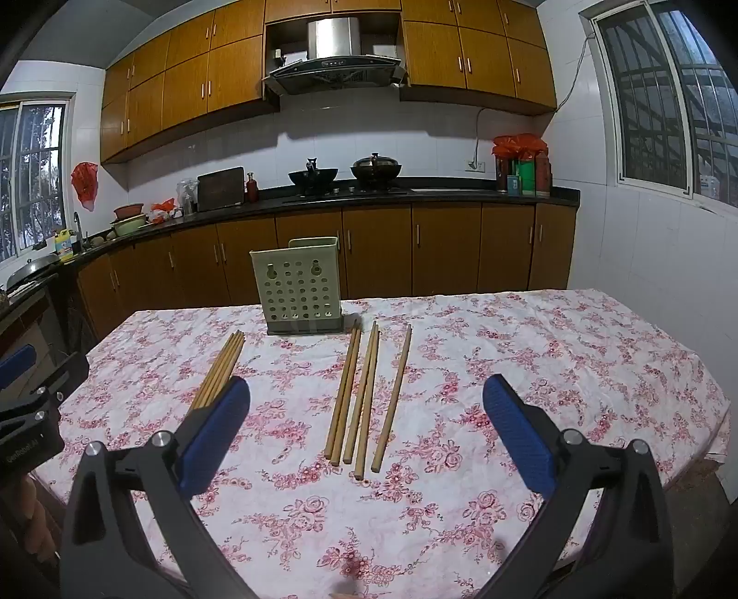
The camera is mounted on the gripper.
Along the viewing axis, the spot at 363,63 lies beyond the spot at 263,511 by 1.1 m.
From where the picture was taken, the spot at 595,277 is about 1.4 m away.
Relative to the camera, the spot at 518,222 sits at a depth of 1.5 m.
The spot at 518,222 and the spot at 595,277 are 0.6 m apart.
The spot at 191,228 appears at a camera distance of 1.5 m.
